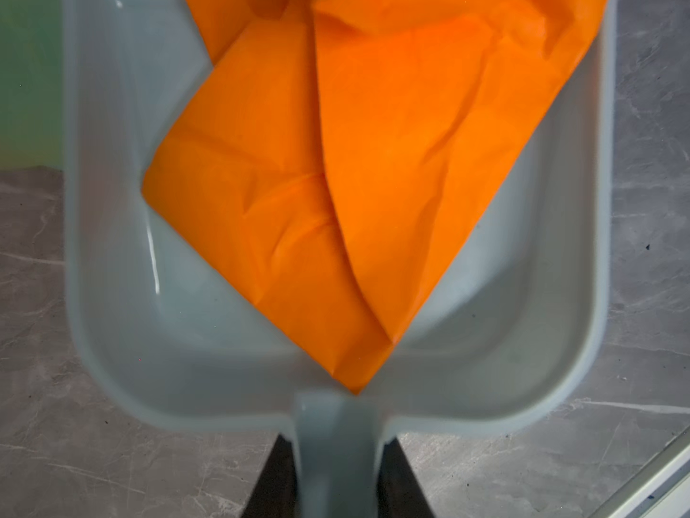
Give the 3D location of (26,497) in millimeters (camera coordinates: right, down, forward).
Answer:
(-359, 251, 359)

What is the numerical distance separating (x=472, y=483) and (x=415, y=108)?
1.224 feet

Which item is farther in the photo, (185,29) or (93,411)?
(93,411)

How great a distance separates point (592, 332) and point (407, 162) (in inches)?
2.08

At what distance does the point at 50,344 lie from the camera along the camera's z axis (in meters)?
0.364

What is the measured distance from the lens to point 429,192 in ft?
0.219

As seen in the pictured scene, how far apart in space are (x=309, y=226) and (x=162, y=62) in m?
0.057

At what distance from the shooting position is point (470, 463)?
1.083 ft

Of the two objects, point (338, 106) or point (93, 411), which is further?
point (93, 411)

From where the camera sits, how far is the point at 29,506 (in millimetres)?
359

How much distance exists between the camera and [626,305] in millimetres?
326

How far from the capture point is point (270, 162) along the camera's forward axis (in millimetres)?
71

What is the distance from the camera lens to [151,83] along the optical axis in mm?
80

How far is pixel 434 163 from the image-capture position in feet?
0.216

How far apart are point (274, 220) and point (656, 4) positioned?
489 mm

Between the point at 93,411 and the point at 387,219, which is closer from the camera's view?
the point at 387,219

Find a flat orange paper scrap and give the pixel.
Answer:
[365,165]

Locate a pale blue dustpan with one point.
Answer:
(548,314)

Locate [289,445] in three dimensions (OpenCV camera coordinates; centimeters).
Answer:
(-1.5, 4.6, 8.6)
